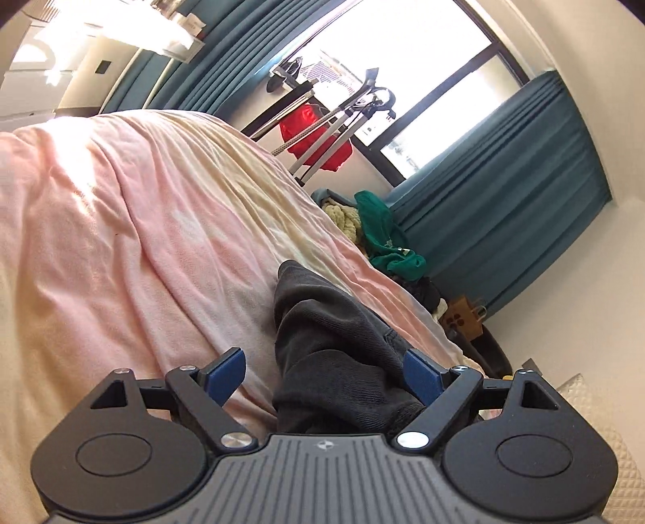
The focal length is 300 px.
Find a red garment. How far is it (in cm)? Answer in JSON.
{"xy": [303, 117], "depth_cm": 124.7}
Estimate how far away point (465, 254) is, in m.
1.965
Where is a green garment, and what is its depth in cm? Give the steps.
Pixel: (386, 242)
Opposite edges: (356, 202), (412, 281)
Span in pixels = √((412 - 356)² + (281 - 202)²) = 97 px
Real span ≈ 54.8 cm
Depth = focal length × real span / span in pixels = 300 × 54.8 / 97 = 169.5 cm
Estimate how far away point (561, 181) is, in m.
1.663
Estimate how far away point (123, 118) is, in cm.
33.6
